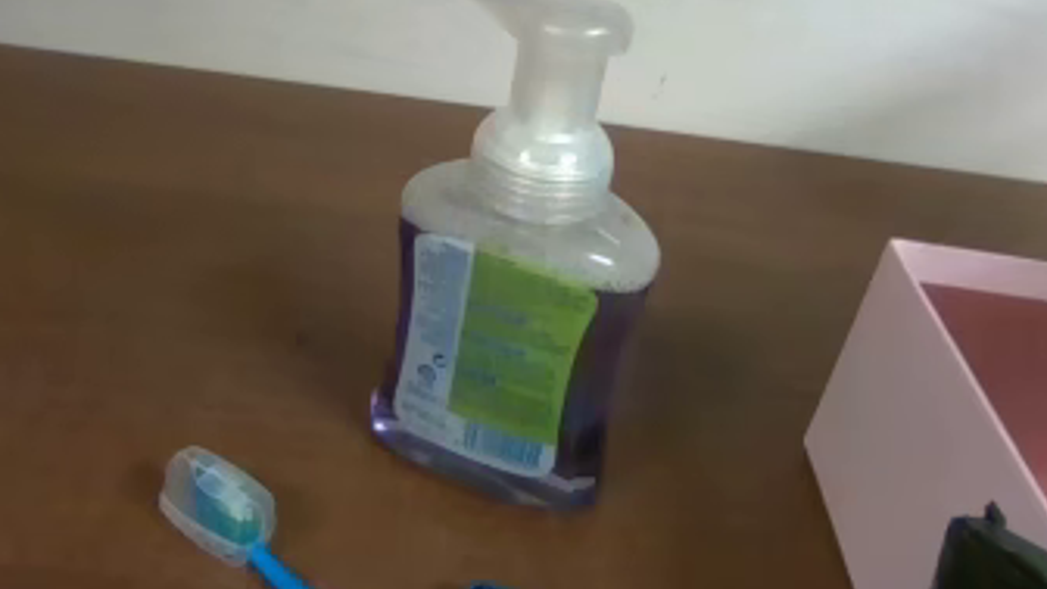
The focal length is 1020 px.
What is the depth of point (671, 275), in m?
0.484
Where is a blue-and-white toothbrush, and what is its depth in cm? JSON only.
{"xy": [219, 512], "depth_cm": 29.9}
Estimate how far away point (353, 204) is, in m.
0.504
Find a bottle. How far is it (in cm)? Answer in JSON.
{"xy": [531, 253], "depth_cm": 29.1}
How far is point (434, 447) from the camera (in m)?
0.342
